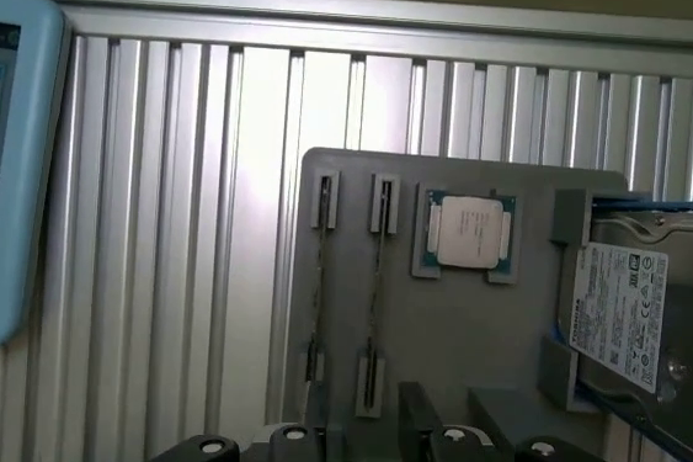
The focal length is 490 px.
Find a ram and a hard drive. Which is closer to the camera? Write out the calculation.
Ram: pixel (320, 282), depth ≈ 30.6 cm
Hard drive: pixel (635, 319), depth ≈ 22.5 cm
Depths: 22.5 < 30.6
Closer: hard drive
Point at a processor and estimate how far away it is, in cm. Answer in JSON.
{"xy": [468, 233], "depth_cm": 29.3}
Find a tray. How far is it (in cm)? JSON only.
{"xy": [451, 330], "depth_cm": 30.8}
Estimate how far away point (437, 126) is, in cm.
31.4
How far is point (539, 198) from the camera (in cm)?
30.6
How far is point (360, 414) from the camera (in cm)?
28.9
